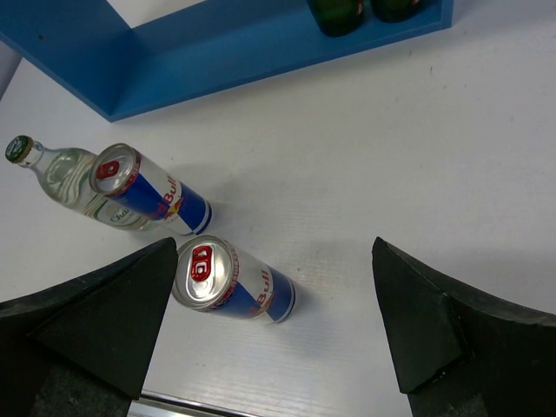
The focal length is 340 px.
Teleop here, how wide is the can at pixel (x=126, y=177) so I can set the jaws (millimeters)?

Approximately 47 mm.

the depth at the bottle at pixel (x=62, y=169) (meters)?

Approximately 0.328 m.

